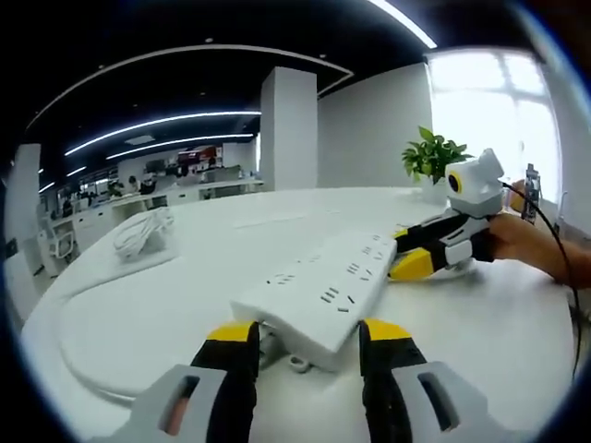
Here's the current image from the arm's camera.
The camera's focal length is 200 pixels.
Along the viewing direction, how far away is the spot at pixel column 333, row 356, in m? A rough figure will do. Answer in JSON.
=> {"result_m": 0.1}
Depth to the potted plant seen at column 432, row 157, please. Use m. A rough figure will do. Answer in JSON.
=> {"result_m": 0.7}
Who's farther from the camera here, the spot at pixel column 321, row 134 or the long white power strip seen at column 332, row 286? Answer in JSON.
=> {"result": "spot at pixel column 321, row 134"}
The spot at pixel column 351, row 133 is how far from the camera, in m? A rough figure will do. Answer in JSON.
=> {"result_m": 3.0}
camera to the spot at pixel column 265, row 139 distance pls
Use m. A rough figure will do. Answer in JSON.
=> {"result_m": 2.8}
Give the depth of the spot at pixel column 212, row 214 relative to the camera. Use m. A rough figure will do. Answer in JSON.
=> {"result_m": 0.5}
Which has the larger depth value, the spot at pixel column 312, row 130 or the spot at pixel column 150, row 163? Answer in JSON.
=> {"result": "spot at pixel column 150, row 163"}
